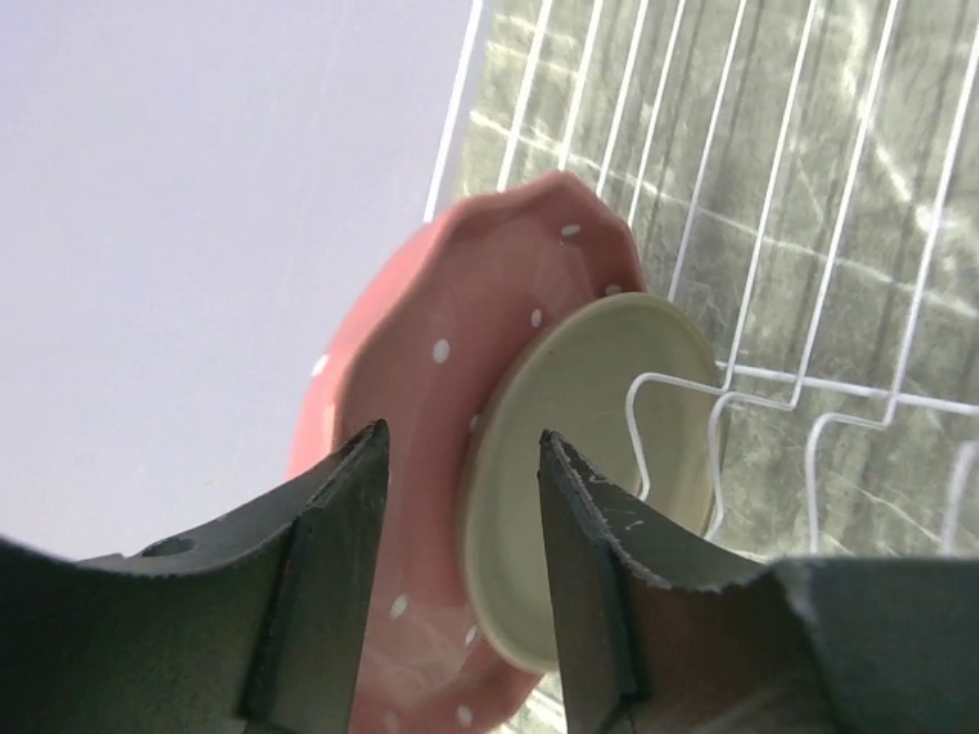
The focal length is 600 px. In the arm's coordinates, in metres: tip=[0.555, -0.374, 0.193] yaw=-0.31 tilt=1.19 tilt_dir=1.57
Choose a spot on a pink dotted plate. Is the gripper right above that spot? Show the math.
Pink dotted plate: at (508, 263)
Spot straight below the gripper: (620, 460)
Gap right in the picture: about -0.006 m
Gap up in the picture: about 0.057 m
Picture right, in the arm's axes = (cos(yaw), sin(yaw)) = (cos(-0.31), sin(-0.31)) = (0.952, -0.305)
Picture up, in the arm's axes = (-sin(yaw), cos(yaw)) = (0.305, 0.952)
Move = gap right * picture right + gap up * picture up = -0.006 * (0.952, -0.305) + 0.057 * (0.305, 0.952) = (0.012, 0.056) m
Goal = tip + move = (0.555, -0.374) + (0.012, 0.056) = (0.567, -0.318) m
Length of the move = sqrt(0.012^2 + 0.056^2) = 0.057 m
Lined up (within 0.02 m)? 0.057 >= 0.02, so no
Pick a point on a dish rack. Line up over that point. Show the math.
Dish rack: at (783, 149)
Spot straight below the gripper: (620, 460)
Gap right in the picture: about 0.053 m
Gap up in the picture: about 0.142 m
Picture right, in the arm's axes = (cos(yaw), sin(yaw)) = (cos(-0.31), sin(-0.31)) = (0.952, -0.305)
Picture up, in the arm's axes = (-sin(yaw), cos(yaw)) = (0.305, 0.952)
Move = gap right * picture right + gap up * picture up = 0.053 * (0.952, -0.305) + 0.142 * (0.305, 0.952) = (0.094, 0.119) m
Goal = tip + move = (0.555, -0.374) + (0.094, 0.119) = (0.649, -0.255) m
Length of the move = sqrt(0.094^2 + 0.119^2) = 0.152 m
Lined up already (within 0.02 m)? 0.152 >= 0.02, so no
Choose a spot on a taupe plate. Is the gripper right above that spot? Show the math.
Taupe plate: at (566, 386)
Spot straight below the gripper: (620, 460)
Gap right in the picture: about -0.003 m
Gap up in the picture: about 0.023 m
Picture right, in the arm's axes = (cos(yaw), sin(yaw)) = (cos(-0.31), sin(-0.31)) = (0.952, -0.305)
Picture up, in the arm's axes = (-sin(yaw), cos(yaw)) = (0.305, 0.952)
Move = gap right * picture right + gap up * picture up = -0.003 * (0.952, -0.305) + 0.023 * (0.305, 0.952) = (0.004, 0.023) m
Goal = tip + move = (0.555, -0.374) + (0.004, 0.023) = (0.559, -0.351) m
Length of the move = sqrt(0.004^2 + 0.023^2) = 0.023 m
Lined up (within 0.02 m)? 0.023 >= 0.02, so no
